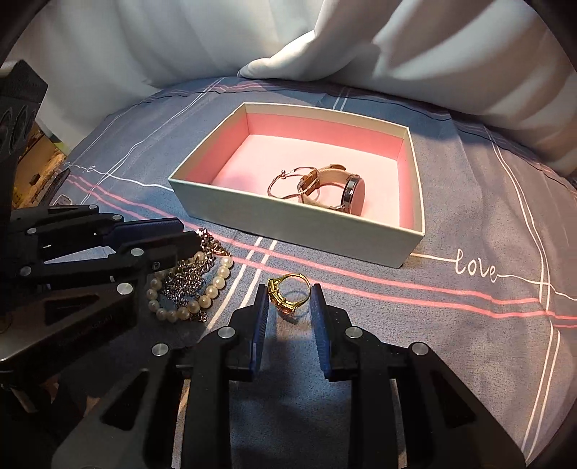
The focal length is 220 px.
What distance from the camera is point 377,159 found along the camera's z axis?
0.234 meters

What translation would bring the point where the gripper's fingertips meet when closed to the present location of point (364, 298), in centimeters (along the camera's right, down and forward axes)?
(5.3, 1.0, 1.7)

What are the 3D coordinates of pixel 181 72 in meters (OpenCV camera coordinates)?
(-0.292, -0.443, 0.442)

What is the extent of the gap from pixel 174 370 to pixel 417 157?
300 millimetres

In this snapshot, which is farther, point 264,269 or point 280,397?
point 264,269

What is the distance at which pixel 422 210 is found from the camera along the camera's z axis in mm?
132

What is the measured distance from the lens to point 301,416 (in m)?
0.101

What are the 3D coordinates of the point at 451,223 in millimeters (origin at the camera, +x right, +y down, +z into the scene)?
(155, -9, 170)

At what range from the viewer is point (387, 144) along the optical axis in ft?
0.733

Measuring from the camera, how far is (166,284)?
0.511ft

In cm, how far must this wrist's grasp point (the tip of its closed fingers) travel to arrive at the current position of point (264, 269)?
4.4

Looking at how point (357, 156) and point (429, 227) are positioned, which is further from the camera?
point (357, 156)

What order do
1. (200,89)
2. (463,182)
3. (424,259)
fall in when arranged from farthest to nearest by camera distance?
(200,89), (463,182), (424,259)

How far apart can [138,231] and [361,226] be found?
0.461 ft

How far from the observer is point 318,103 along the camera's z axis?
31.2 centimetres

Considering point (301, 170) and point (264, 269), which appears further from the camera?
point (301, 170)

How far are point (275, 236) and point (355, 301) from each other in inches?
3.12

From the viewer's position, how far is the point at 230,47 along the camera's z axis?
353 mm

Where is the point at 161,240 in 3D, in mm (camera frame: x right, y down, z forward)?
(-70, 4, 109)

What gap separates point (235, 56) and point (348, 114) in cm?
37.4

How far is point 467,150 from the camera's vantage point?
0.233m

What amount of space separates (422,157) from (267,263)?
22.5cm

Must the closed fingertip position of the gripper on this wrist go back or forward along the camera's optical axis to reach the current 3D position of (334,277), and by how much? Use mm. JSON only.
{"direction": "forward", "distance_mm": 29}

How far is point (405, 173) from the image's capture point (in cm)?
18.8

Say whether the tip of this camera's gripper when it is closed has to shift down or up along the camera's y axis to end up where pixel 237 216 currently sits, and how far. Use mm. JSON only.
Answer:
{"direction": "up", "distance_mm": 50}

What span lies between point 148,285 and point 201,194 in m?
0.087

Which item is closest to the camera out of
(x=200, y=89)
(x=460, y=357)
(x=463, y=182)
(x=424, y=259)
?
(x=460, y=357)
